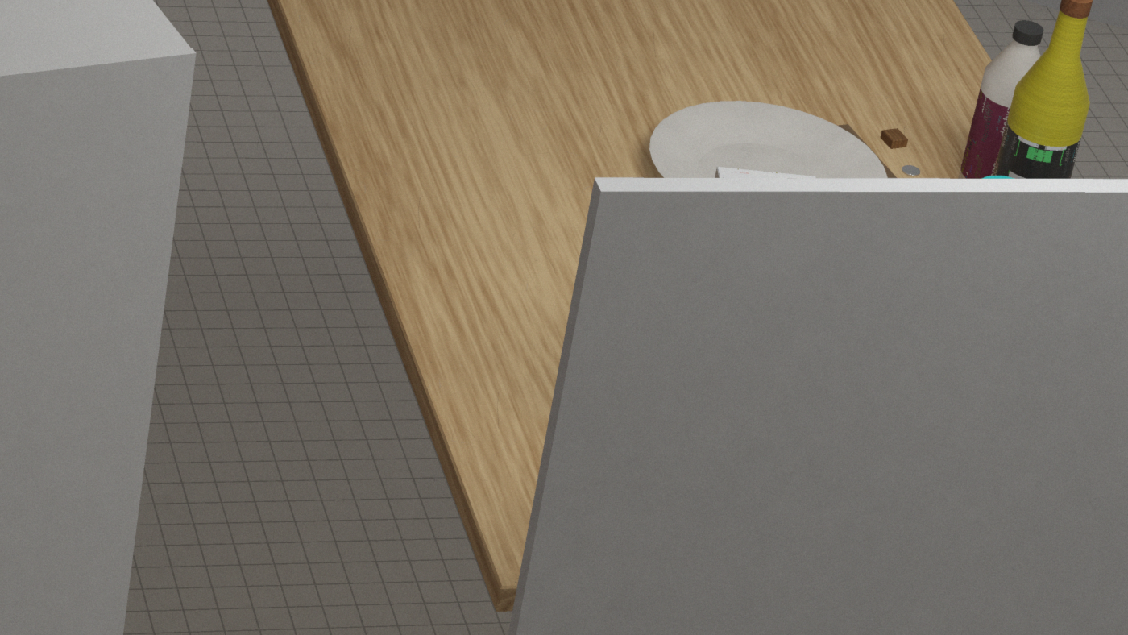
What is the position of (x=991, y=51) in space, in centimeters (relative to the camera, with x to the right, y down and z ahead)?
(66.0, -41.0, 635.5)

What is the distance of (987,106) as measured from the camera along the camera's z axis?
13.898 feet

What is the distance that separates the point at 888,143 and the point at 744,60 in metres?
0.21

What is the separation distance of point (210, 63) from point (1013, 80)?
1994mm

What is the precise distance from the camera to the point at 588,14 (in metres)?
4.49

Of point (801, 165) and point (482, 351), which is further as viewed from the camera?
point (801, 165)

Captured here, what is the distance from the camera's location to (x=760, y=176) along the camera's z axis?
12.119 feet

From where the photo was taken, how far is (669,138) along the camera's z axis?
4252 millimetres

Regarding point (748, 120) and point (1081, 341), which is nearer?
point (1081, 341)

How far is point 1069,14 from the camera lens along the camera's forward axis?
4041mm

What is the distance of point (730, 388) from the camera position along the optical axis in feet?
11.21

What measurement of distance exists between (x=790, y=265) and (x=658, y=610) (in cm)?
35.8

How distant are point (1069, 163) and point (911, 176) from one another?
9.16 inches

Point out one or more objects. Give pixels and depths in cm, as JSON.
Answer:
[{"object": "block", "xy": [893, 139], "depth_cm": 434.1}]

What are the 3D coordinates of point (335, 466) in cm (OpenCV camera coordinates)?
(-28.6, 18.6, 516.2)

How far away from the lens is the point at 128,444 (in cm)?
323.5

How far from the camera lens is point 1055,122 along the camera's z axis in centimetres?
407.9

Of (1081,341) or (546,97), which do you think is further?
(546,97)
